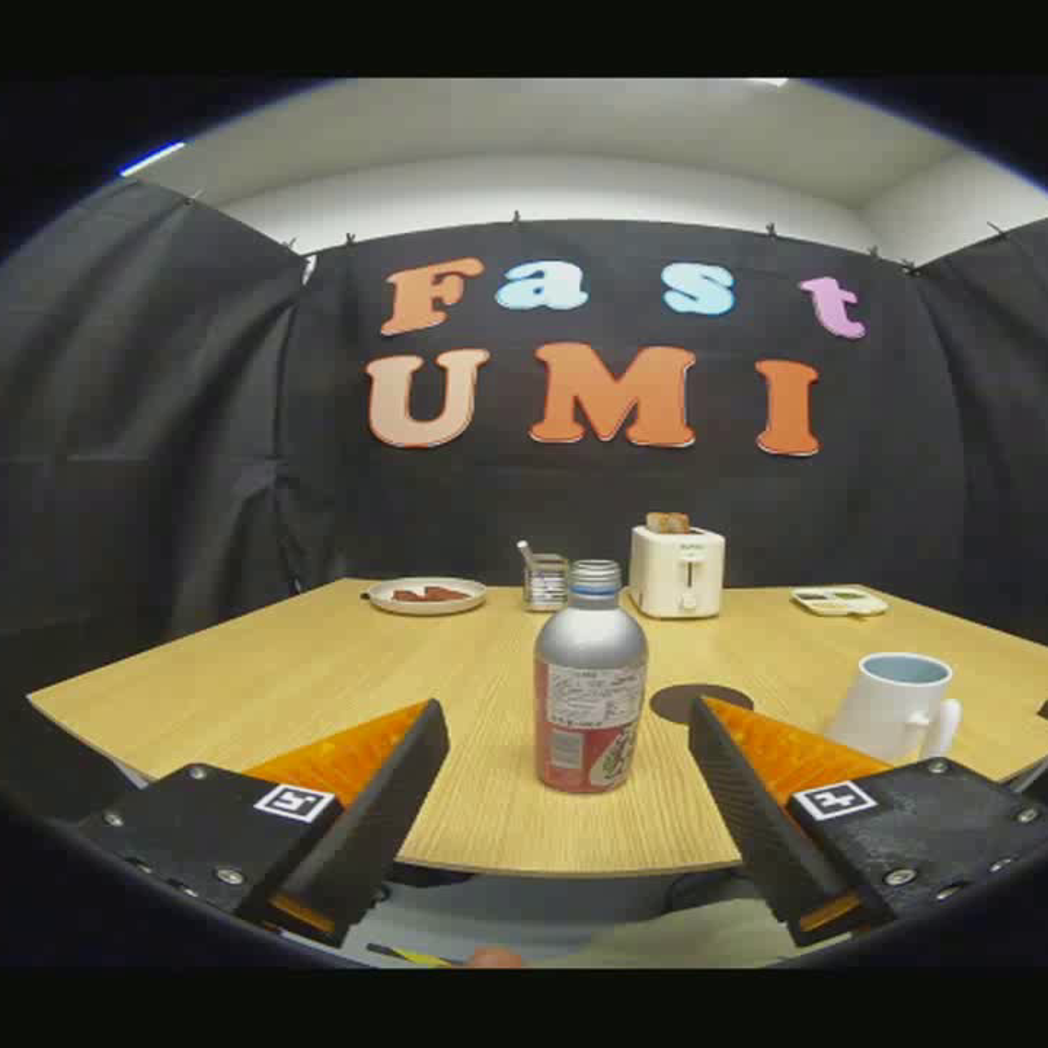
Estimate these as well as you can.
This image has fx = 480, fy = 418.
- In the real world, how wide is the silver bottle?
- roughly 5.8 cm
- Now determine: the silver bottle or the white toaster, which is farther from the camera?
- the white toaster
- Of the wooden table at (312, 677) and the white cup, which has the smaller depth?
- the white cup
